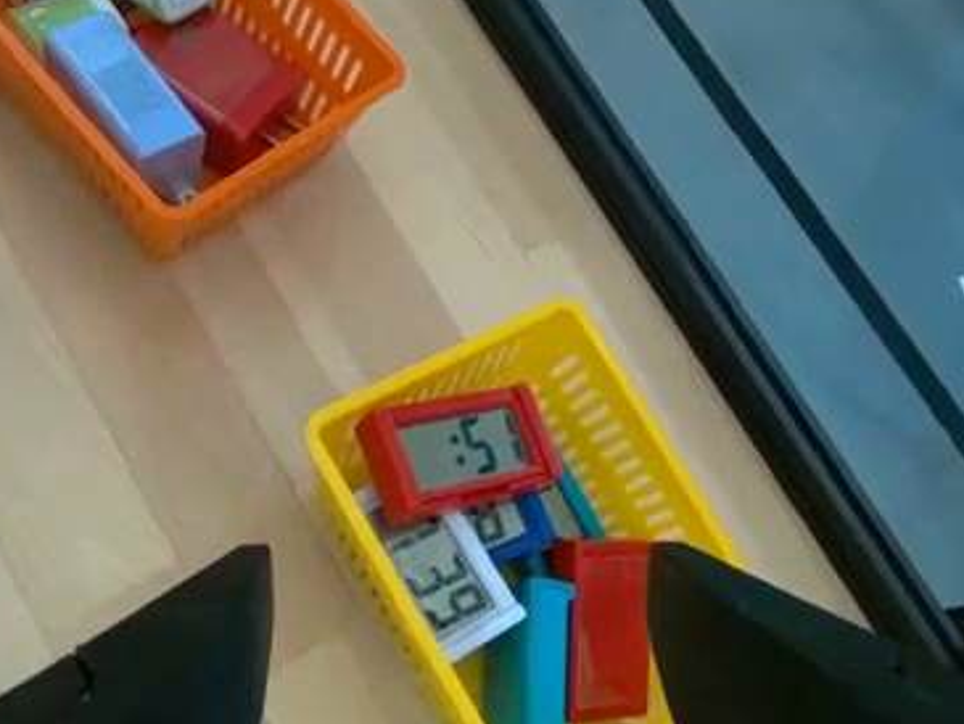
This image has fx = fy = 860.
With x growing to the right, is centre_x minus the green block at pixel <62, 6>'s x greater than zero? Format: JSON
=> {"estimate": "yes"}
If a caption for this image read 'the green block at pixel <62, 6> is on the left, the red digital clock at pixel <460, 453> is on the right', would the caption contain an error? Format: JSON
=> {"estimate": "no"}
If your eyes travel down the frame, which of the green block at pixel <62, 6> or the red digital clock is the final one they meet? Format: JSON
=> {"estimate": "the red digital clock"}
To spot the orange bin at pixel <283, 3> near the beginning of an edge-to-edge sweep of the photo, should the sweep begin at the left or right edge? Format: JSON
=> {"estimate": "left"}
